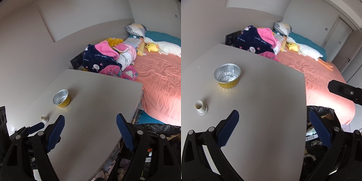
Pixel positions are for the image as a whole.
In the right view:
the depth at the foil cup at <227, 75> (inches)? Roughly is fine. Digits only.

10

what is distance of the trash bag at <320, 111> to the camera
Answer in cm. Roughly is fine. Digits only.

44

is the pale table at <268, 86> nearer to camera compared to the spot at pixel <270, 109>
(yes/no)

no

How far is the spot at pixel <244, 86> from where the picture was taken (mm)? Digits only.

256

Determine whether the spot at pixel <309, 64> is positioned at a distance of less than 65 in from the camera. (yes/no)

yes

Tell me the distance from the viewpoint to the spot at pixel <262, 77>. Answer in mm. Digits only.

304

